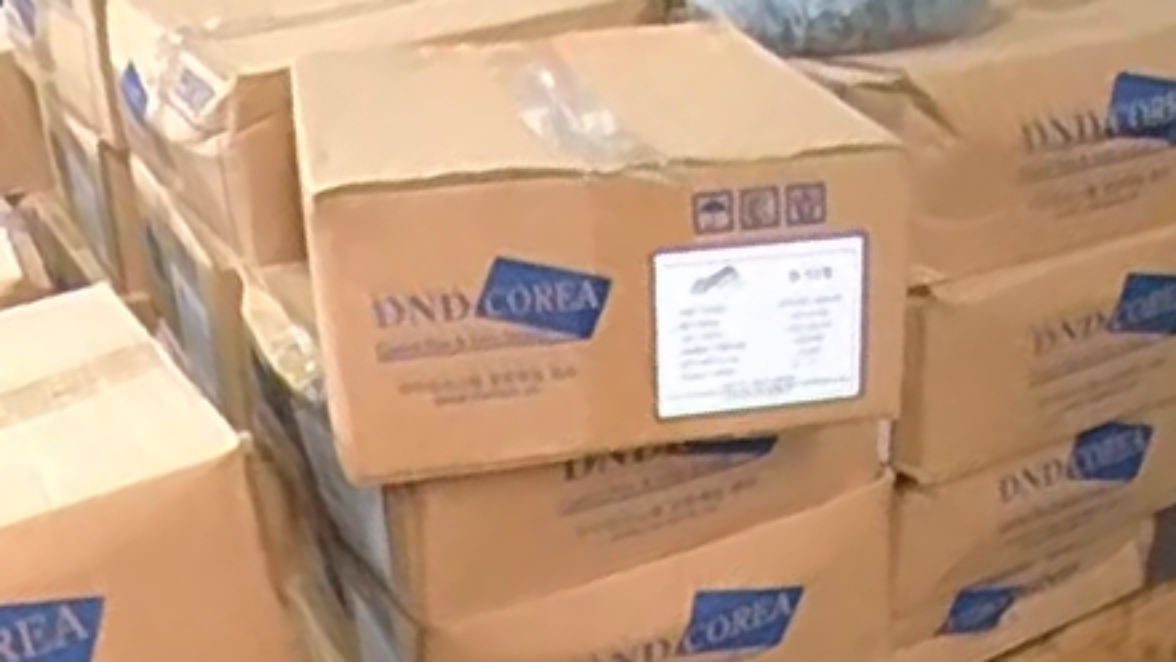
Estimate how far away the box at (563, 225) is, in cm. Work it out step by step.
Opposite edges: (304, 243), (909, 243)
Physical span ≈ 32.6 cm
Apparent span = 909 − 304 = 605 px
Focal length ≈ 1610 px
Distance from the camera = focal length × physical span / apparent span = 1610 × 32.6 / 605 = 86.8 cm
